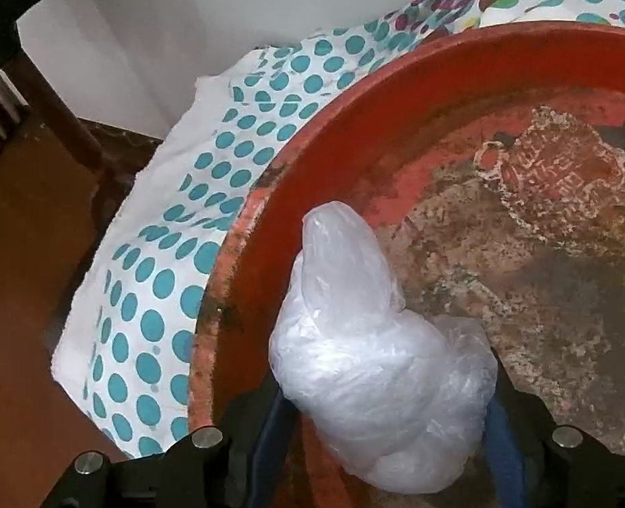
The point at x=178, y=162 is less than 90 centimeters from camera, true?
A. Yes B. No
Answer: A.
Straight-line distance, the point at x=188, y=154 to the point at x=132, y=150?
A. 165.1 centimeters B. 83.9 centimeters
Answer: B.
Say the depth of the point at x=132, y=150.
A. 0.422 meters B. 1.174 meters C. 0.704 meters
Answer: B.
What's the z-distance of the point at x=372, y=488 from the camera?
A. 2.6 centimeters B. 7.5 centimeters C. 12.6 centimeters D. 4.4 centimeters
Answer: C.
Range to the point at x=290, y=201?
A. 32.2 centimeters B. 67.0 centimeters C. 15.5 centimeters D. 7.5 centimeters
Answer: C.
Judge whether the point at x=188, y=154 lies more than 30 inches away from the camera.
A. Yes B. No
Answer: B.
